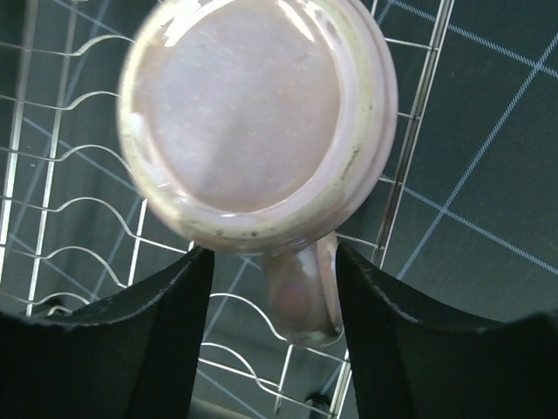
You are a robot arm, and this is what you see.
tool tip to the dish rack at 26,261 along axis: 8.7 cm
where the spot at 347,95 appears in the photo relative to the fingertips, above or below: above
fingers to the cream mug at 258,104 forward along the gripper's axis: 0.6 cm
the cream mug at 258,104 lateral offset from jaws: left 0.4 cm
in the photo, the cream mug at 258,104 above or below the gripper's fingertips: above
